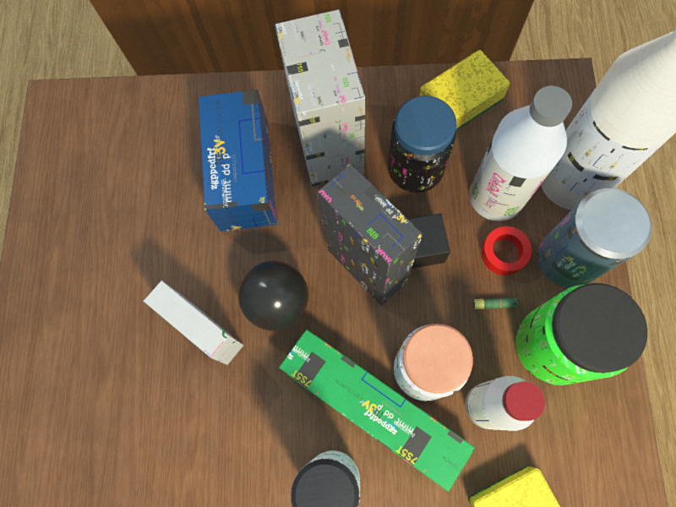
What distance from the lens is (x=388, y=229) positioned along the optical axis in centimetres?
45.6

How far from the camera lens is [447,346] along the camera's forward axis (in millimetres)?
484

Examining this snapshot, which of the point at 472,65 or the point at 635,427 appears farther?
the point at 472,65

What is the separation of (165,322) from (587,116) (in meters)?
0.47

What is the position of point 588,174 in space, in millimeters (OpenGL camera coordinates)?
(243, 77, -553)

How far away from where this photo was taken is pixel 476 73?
0.64 meters

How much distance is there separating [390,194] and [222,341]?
0.823 ft

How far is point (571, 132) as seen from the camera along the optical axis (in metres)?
0.55

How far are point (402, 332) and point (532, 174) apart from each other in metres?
0.21

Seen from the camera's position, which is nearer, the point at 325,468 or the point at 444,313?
the point at 325,468

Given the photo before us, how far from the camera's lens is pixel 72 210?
0.66 metres

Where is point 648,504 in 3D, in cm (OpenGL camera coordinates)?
(29.7, -24.1, -54.6)

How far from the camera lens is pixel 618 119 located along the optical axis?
46.8 centimetres

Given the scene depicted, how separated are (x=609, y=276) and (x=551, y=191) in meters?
0.11

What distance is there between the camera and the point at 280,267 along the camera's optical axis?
0.56 meters

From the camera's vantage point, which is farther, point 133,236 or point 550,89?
point 133,236

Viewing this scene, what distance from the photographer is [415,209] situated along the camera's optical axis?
639 millimetres
